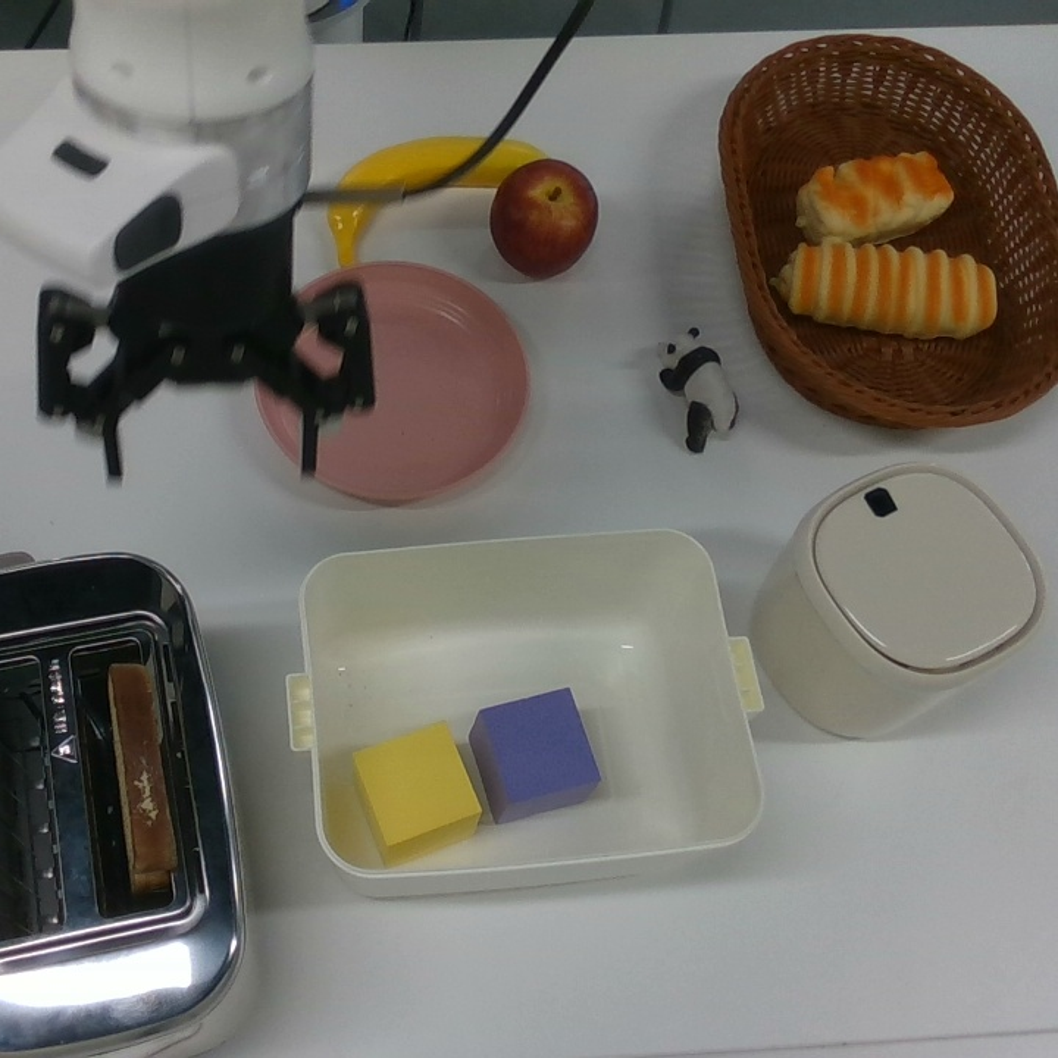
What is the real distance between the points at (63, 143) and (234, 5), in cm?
8.0
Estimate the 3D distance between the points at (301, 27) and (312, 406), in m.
0.185
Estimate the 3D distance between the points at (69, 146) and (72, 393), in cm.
15.4
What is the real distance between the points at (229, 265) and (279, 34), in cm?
9.3
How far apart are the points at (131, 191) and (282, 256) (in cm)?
9.2
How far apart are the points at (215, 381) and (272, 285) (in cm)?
7.0
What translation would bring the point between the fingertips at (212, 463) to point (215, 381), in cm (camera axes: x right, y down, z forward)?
0.8, -3.4, -5.4
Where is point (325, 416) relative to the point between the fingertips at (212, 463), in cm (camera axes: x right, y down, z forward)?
5.6, -2.0, -3.2
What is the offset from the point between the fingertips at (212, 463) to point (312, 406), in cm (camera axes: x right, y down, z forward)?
5.1, -2.4, -3.8
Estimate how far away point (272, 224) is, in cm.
50.8
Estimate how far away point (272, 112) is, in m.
0.461
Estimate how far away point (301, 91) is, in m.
0.469
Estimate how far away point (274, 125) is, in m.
0.465
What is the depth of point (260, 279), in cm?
52.1
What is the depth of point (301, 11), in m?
0.456
